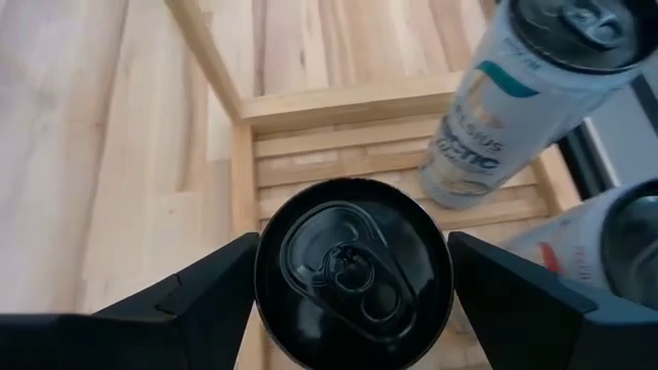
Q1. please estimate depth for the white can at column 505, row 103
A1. 14.3 centimeters

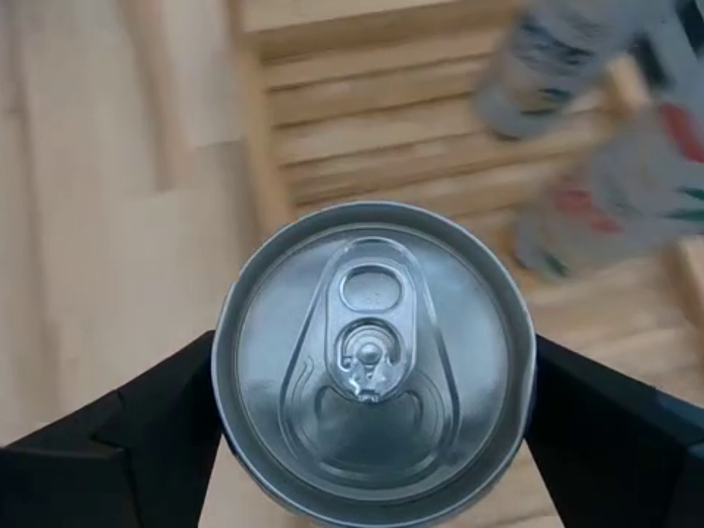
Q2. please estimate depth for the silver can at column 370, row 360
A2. 8.3 centimeters

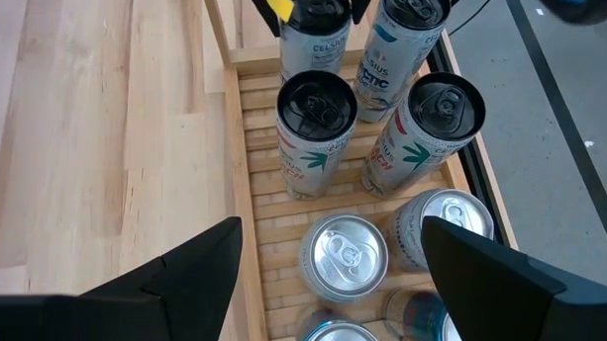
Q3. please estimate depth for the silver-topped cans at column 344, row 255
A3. 22.4 centimeters

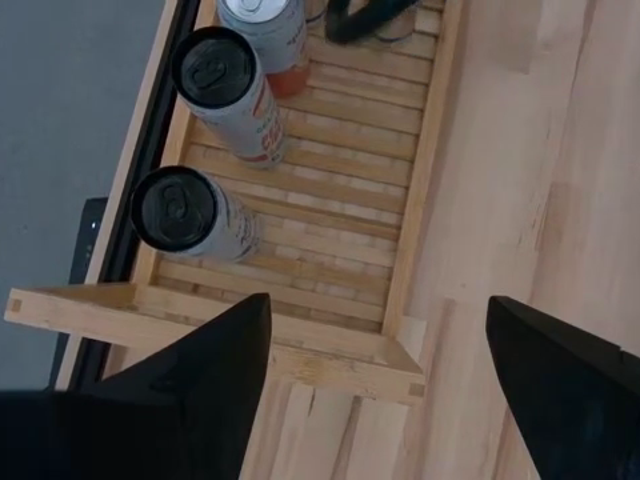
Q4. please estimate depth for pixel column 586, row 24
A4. 43.0 centimeters

